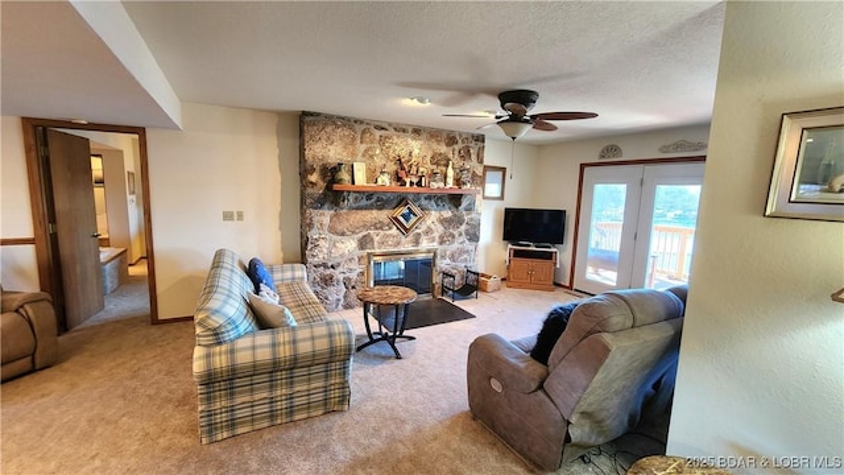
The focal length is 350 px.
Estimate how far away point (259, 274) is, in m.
3.279
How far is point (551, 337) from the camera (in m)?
1.978
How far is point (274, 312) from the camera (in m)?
2.311
